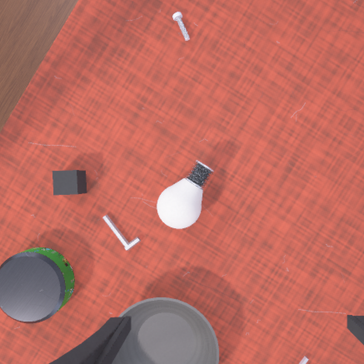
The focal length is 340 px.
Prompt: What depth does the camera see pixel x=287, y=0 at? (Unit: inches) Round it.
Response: Roughly 16 in.

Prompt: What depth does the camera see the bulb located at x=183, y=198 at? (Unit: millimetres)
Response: Roughly 374 mm.

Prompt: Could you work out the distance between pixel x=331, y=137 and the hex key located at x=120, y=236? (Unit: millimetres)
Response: Roughly 288 mm.

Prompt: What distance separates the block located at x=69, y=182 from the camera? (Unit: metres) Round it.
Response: Roughly 0.41 m.

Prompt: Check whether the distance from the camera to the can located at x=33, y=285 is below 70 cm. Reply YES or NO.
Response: YES.

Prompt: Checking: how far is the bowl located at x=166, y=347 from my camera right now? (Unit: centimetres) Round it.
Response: Roughly 42 cm.

